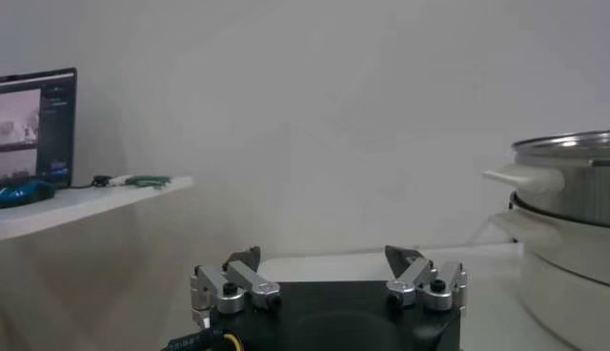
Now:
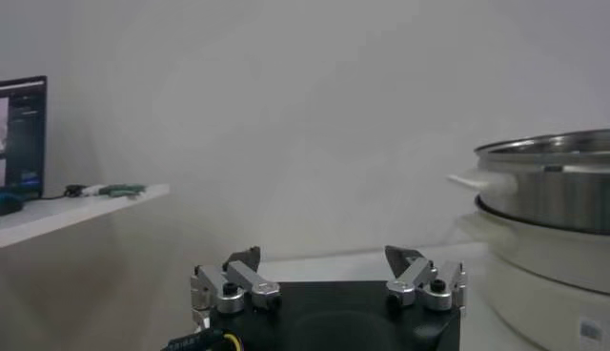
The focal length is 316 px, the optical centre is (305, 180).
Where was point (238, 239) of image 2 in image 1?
[257, 235]
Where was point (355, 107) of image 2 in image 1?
[380, 101]
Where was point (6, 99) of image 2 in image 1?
[38, 90]
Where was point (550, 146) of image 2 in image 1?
[597, 142]
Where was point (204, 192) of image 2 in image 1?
[226, 185]
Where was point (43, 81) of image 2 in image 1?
[73, 73]
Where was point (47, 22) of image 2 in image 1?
[77, 15]
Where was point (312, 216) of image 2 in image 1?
[334, 212]
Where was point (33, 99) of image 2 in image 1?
[64, 91]
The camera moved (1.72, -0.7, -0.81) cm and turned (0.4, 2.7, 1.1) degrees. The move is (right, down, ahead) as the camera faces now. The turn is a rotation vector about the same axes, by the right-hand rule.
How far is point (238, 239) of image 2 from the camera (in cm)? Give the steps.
Match in image 1: (257, 235)
Lens distortion: small
With the camera's turn undone = (257, 235) rotated by (-0.4, -2.7, -1.1) degrees = (243, 239)
Shift in x = 243 − 238 = 5 px, too small to triangulate
Estimated depth ≈ 72.5 cm
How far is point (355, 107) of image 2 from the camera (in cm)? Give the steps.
Match in image 1: (380, 101)
Lens distortion: small
With the camera's turn undone = (380, 101) rotated by (-0.4, -2.7, -1.1) degrees = (363, 103)
Shift in x = 363 − 355 = 8 px, too small to triangulate
Estimated depth ≈ 66.1 cm
